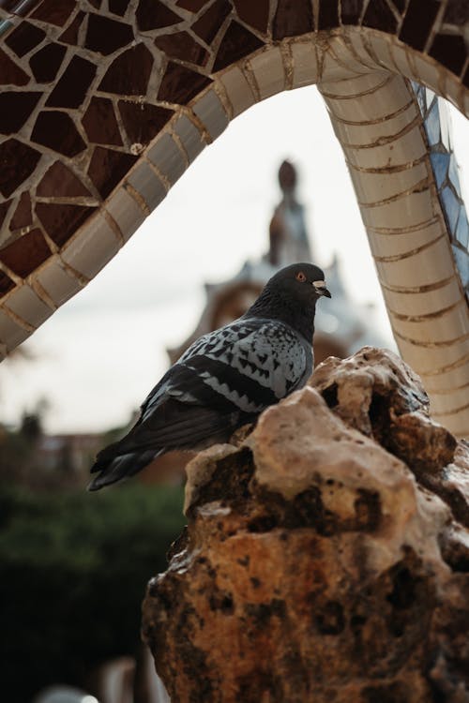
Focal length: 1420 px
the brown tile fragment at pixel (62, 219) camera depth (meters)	1.6
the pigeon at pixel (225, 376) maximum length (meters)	0.3
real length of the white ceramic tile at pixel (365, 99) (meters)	0.1
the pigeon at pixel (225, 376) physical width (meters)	0.1
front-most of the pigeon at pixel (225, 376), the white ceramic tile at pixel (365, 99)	pigeon
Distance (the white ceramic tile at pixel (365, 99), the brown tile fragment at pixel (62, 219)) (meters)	0.4
